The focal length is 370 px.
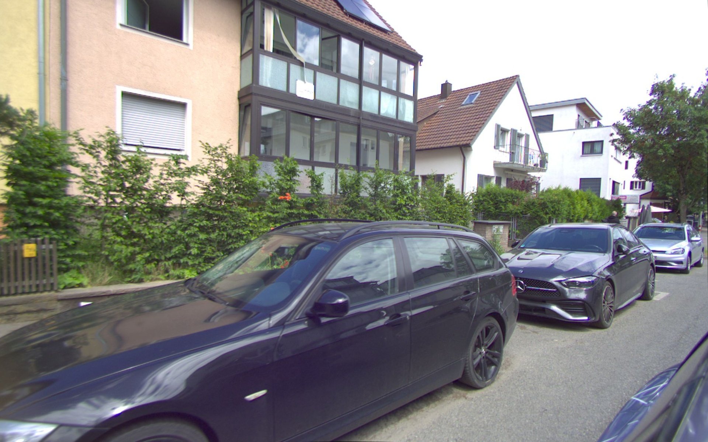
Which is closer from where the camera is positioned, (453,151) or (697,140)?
(697,140)

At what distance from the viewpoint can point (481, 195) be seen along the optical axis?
15.9m

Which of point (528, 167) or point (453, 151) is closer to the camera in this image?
point (453, 151)

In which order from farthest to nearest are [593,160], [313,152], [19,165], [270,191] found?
[593,160] → [313,152] → [270,191] → [19,165]

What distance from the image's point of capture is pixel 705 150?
1430 centimetres

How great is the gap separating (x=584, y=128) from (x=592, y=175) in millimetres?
3583

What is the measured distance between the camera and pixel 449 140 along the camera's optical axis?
19610 mm

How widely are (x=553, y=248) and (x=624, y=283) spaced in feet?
3.49

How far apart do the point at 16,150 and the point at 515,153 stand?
21934mm

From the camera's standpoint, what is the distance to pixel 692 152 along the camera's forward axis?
15.2 meters

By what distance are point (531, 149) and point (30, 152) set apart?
2397 cm

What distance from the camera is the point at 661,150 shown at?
48.1 ft

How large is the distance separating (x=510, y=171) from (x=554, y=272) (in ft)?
56.5

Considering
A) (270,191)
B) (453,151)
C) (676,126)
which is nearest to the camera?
(270,191)

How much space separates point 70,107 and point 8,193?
477cm

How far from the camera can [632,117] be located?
16.3 meters

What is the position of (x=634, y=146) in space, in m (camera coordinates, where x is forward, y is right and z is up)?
(15.45, 12.01, 2.86)

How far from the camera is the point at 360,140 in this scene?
39.3 ft

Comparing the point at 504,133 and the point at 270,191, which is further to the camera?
the point at 504,133

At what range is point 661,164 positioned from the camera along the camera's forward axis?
599 inches

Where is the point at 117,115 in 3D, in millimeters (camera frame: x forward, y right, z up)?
(8469, -5372, 2257)

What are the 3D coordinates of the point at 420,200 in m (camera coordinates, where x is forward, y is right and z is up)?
(9.35, 1.81, 0.39)

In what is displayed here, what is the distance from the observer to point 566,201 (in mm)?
13727
